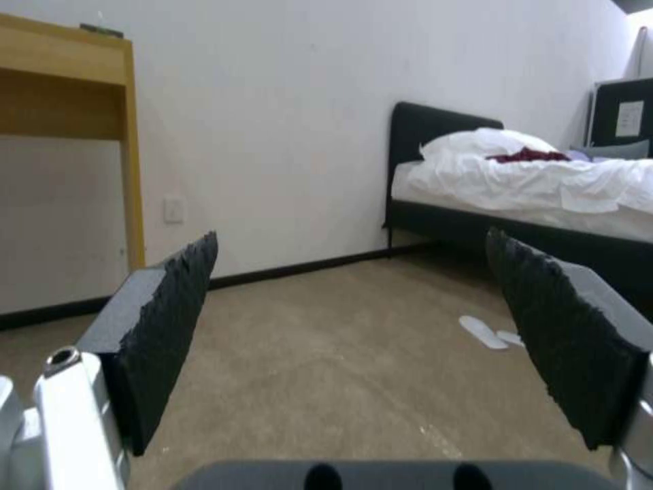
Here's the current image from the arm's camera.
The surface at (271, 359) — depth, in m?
The depth is 1.125 meters.

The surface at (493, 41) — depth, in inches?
Somewhere near 105.1 inches.

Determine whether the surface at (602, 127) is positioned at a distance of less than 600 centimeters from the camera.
yes

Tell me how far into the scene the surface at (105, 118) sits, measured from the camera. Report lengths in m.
1.269 meters or so.

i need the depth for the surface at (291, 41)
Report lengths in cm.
Roughly 172.5 centimeters.

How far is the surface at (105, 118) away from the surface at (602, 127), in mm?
That's roughly 4747 millimeters.

